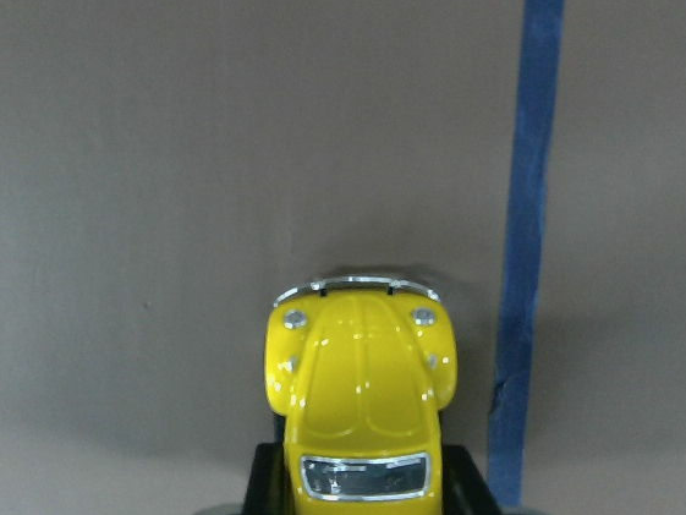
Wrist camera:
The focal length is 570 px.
In gripper terms, how much left/right and up/down until the tool tip points at the car at (360, 359)?
A. 2 millimeters left, then 39 millimeters down
B. 2 millimeters left, then 39 millimeters up
B. 2 millimeters left, then 39 millimeters up
